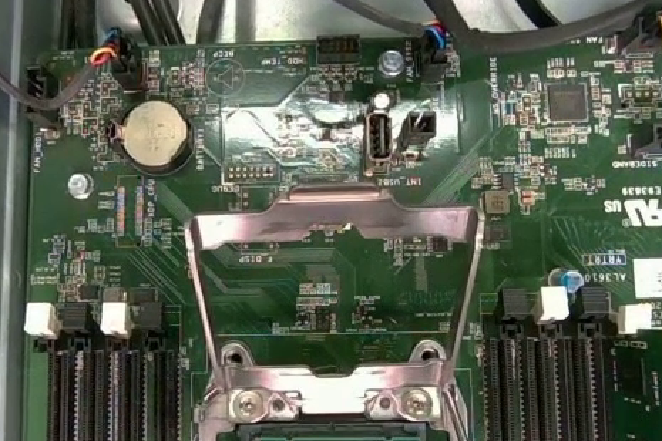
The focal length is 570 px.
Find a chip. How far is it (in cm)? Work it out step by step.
Position in the image: (567, 100)
Edges: (547, 103), (587, 103)
Size in pixels = 587 − 547 = 40 px
Physical size ≈ 1.2 cm
Distance = focal length × physical size ÷ size in pixels = 570 × 1.2 ÷ 40 = 17.1 cm
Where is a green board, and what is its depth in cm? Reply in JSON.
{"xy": [534, 125], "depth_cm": 16.7}
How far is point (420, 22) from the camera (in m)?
0.186
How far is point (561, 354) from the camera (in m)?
0.155
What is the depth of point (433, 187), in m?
0.167
